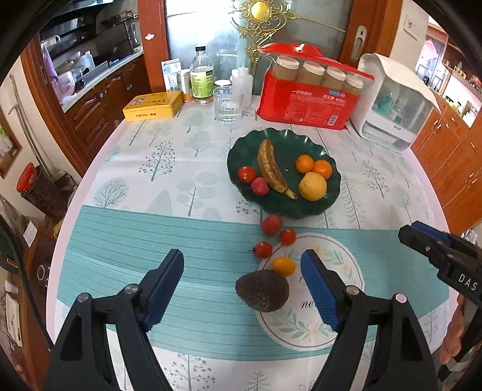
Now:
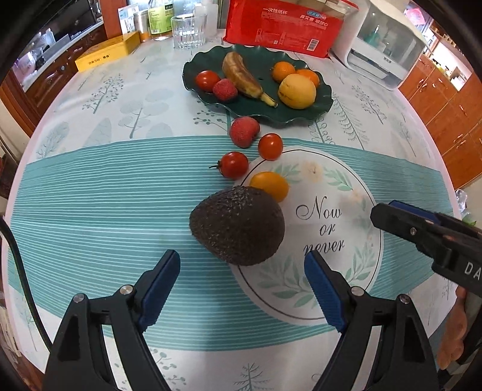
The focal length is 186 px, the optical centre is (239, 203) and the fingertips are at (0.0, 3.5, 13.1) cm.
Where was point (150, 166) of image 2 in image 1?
[204, 242]
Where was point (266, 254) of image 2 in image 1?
[277, 305]
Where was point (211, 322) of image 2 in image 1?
[237, 342]
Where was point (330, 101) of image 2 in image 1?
[338, 189]
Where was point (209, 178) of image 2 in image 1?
[245, 256]
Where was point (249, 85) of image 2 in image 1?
[277, 184]
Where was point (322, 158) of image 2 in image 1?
[324, 241]
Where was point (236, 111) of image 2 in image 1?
[267, 207]
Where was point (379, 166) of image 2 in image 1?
[370, 242]
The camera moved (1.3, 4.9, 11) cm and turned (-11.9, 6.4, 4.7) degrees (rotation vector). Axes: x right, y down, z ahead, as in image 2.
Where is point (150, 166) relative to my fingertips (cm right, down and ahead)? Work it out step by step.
In image 1: (204, 242)
Lens distortion: too large to triangulate
Depth by eye ~ 18.4 cm
Right of the camera ~ -9.8 cm
Down from the camera ~ -4.2 cm
Offset = (right, down, depth) - fingertips = (-9.8, -4.2, 18.4) - (0.0, 3.5, 13.1) = (-9.8, -7.7, 5.3) cm
Between the fingers? no
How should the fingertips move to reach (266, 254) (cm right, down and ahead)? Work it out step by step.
In image 1: (277, 305)
Lens distortion: too large to triangulate
Depth by eye ~ 12.8 cm
Right of the camera = (x - centre x) * depth / focal length = (266 - 239) * 12.8 / 186 = 1.9 cm
Down from the camera = (y - centre y) * depth / focal length = (254 - 203) * 12.8 / 186 = 3.5 cm
Offset = (right, down, depth) - fingertips = (1.9, 3.5, 12.8) - (0.0, 3.5, 13.1) = (1.9, 0.0, -0.3) cm
Between the fingers? yes
